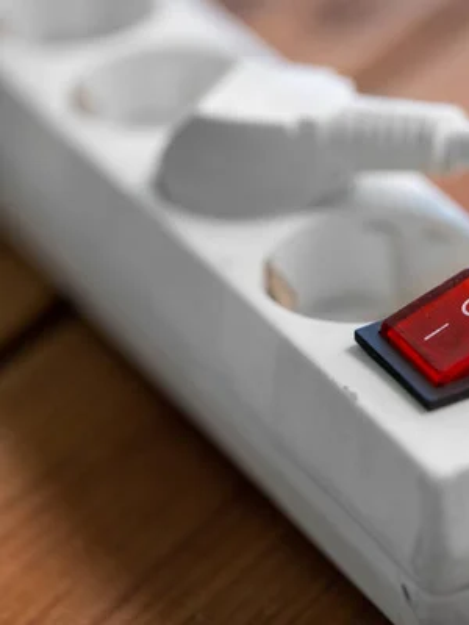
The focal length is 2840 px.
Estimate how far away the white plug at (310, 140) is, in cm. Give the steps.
Opposite edges: (171, 134), (440, 158)
Actual size ~ 5.1 cm
Size in the image = sqrt((440 - 171)**2 + (158 - 134)**2) = 270 px
Distance from the camera = focal length * actual size / size in the image = 2840 * 5.1 / 270 = 53.6 cm
